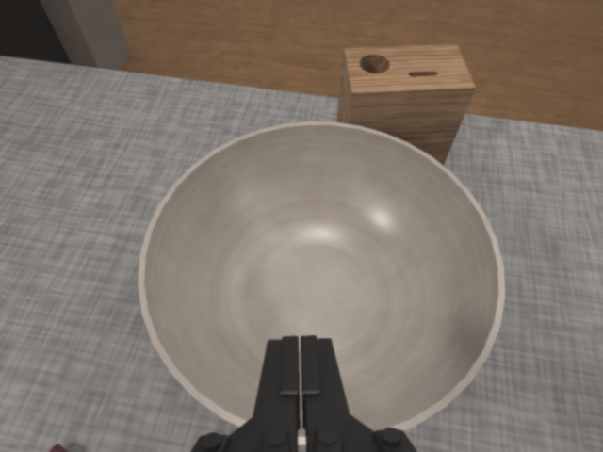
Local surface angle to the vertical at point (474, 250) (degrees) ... 19 degrees
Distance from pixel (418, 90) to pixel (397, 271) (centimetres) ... 12 centimetres
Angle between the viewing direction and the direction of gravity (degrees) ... 33 degrees
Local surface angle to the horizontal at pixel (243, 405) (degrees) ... 61 degrees
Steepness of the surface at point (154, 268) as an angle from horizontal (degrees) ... 79 degrees
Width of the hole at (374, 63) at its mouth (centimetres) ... 2 centimetres
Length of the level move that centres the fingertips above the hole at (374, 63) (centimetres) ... 21 centimetres
